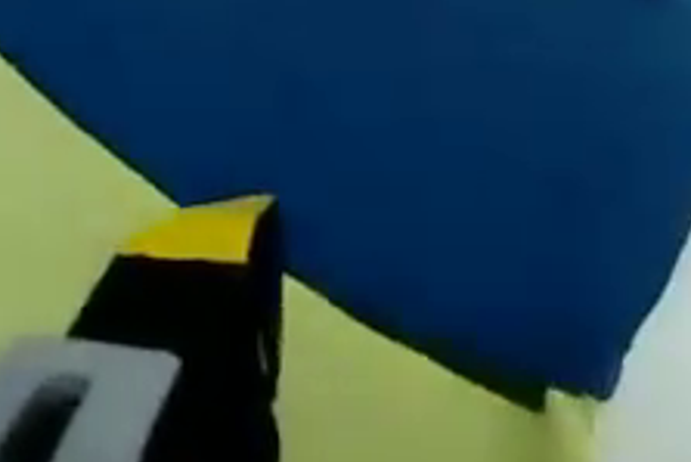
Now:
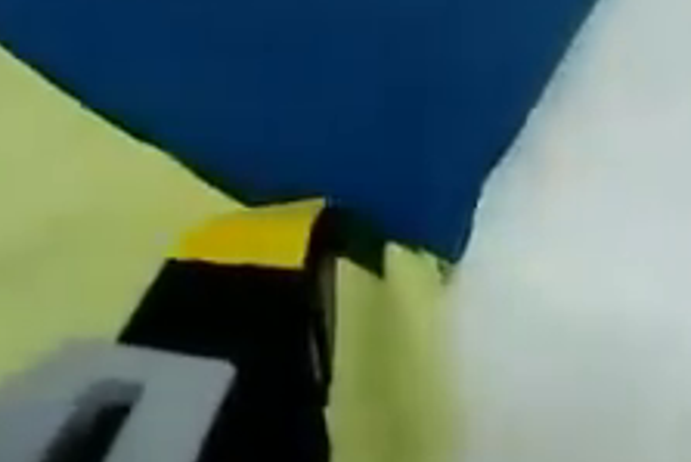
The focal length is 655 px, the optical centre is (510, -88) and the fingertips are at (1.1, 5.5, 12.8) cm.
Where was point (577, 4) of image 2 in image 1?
out of view
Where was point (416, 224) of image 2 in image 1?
[572, 371]
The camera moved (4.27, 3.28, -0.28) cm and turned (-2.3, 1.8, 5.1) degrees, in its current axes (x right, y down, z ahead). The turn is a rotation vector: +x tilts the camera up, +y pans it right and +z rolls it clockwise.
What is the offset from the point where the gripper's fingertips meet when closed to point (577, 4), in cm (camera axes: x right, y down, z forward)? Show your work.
Match in image 1: out of view, so can't triangulate
Estimated depth ≈ 19.8 cm
Right of the camera = (x − centre x) × depth / focal length = (577 − 510) × 19.8 / 655 = 2.0 cm
Down from the camera = (y − centre y) × depth / focal length = (4 − (-88)) × 19.8 / 655 = 2.8 cm
From the fingertips = (right, down, depth) − fingertips = (2.0, 2.8, 19.8) − (1.1, 5.5, 12.8) = (0.9, -2.7, 7.0) cm
Between the fingers? no
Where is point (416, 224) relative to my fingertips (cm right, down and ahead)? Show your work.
Match in image 1: (572, 371)
Lens distortion: too large to triangulate
Estimated depth ≈ 14.3 cm
Right of the camera ≈ -2.2 cm
Down from the camera ≈ 7.5 cm
From the fingertips = (right, down, depth) − fingertips = (-2.2, 7.5, 14.3) − (1.1, 5.5, 12.8) = (-3.3, 2.0, 1.5) cm
Between the fingers? no
